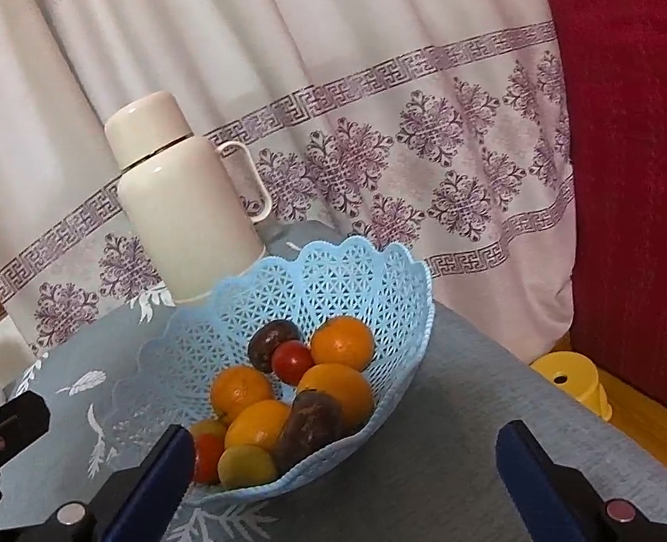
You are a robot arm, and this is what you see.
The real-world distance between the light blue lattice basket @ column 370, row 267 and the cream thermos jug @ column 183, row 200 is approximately 21.9 centimeters.
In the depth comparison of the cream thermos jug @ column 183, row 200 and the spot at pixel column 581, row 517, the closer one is the spot at pixel column 581, row 517.
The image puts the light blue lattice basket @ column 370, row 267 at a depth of 28.2 centimeters.
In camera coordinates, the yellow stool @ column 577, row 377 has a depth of 82.8 centimeters.
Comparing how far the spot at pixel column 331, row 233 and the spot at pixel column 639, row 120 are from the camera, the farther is the spot at pixel column 639, row 120.
